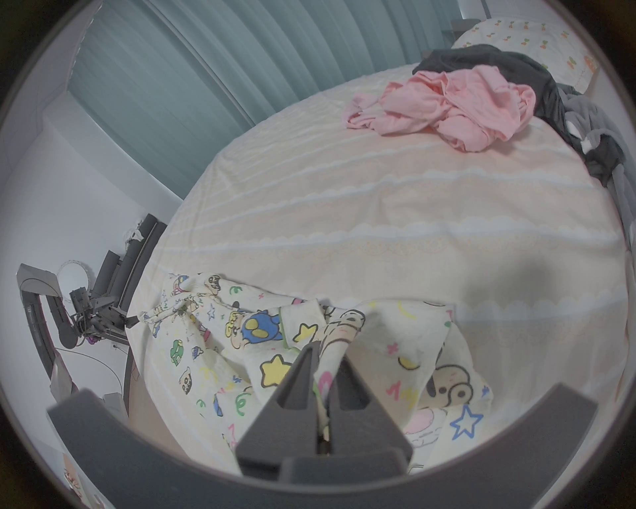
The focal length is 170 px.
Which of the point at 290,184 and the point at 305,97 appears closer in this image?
the point at 290,184

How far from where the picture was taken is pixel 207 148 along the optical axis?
4.402 feet

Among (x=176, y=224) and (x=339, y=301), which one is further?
(x=176, y=224)

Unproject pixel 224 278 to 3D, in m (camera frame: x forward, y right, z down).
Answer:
(0.262, -0.155, 0.039)

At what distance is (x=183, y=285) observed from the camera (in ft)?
0.88

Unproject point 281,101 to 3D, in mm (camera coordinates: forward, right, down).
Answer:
(990, -271, -1128)

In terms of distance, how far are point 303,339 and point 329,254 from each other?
0.302ft

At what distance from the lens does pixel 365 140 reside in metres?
0.27

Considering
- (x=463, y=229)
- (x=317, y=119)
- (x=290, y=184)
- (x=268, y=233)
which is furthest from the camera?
(x=317, y=119)

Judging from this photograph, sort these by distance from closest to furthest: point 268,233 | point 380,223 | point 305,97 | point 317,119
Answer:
point 380,223, point 268,233, point 317,119, point 305,97

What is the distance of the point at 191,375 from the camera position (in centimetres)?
18.1

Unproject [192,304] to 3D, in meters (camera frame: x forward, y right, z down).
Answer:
(0.246, -0.213, 0.085)

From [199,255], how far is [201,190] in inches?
22.35

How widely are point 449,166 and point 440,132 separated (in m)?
0.07

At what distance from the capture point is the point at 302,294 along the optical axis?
17.8 cm

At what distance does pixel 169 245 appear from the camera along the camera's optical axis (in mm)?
571

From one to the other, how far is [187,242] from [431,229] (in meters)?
0.59

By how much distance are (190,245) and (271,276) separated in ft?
1.24

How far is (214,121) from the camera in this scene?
1097mm

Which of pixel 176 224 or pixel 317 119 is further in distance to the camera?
pixel 176 224

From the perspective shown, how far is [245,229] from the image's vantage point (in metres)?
0.30

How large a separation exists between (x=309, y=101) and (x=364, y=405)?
105.7cm

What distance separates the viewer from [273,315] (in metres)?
0.15
